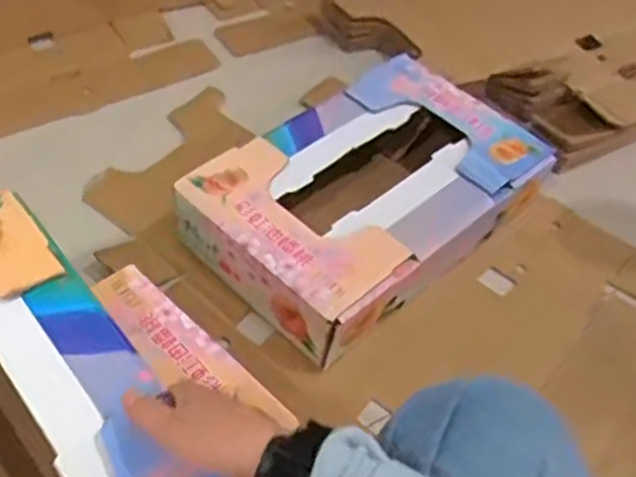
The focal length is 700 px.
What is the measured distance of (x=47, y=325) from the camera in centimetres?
54.0

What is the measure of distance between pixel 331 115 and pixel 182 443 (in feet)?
1.825

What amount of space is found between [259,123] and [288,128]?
0.570 feet

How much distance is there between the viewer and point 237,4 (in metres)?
1.243

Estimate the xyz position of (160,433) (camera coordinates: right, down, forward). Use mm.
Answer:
(-101, 124, 429)

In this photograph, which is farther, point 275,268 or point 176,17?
point 176,17

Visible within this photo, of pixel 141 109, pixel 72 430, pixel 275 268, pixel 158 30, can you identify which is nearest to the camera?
pixel 72 430

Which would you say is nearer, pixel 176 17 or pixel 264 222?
pixel 264 222

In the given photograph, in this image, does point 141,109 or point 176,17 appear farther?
point 176,17

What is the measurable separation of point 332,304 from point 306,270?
0.144 ft

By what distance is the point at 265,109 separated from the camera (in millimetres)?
1068

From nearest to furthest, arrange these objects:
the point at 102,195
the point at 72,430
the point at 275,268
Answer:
the point at 72,430
the point at 275,268
the point at 102,195

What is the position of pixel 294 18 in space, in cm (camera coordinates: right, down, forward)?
(-4.4, -36.3, 123.5)

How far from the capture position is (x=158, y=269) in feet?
2.751

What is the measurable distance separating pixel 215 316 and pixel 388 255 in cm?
21.0

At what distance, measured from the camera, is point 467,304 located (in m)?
0.885

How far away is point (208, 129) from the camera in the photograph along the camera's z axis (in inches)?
39.78

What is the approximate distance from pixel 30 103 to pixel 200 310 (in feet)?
1.545

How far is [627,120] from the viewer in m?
1.144

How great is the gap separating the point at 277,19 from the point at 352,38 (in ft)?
0.562

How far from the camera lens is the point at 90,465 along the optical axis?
46.6cm

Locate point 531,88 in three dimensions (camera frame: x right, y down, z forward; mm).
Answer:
(296, -205, 1043)

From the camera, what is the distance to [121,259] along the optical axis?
825 millimetres
